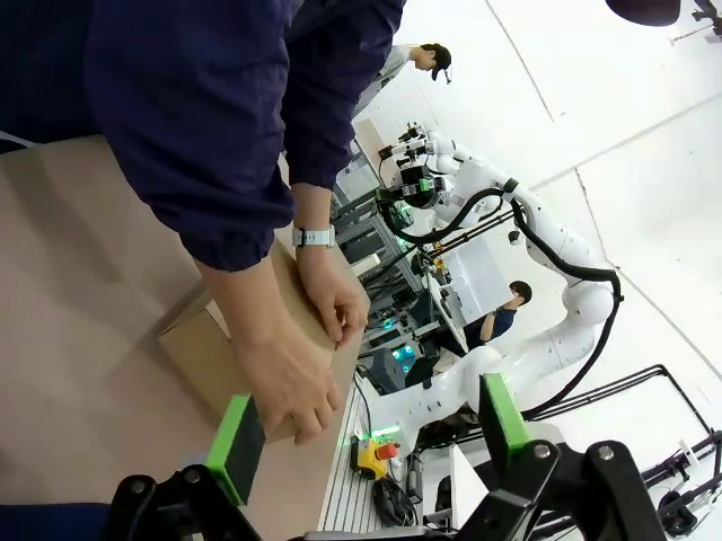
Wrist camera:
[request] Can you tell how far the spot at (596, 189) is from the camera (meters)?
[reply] From the viewpoint of this photo, the spot at (596, 189) is 3.924 m away.
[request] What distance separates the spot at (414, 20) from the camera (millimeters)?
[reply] The spot at (414, 20) is at a depth of 3403 mm.
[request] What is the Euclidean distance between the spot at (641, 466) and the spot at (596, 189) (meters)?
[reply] The spot at (641, 466) and the spot at (596, 189) sit about 2.968 m from each other.
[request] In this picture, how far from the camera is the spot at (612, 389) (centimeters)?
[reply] The distance from the camera to the spot at (612, 389) is 270.2 cm.
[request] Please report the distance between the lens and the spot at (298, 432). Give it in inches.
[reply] The spot at (298, 432) appears at a camera distance of 16.7 in.
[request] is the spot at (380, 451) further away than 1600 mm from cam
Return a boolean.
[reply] false
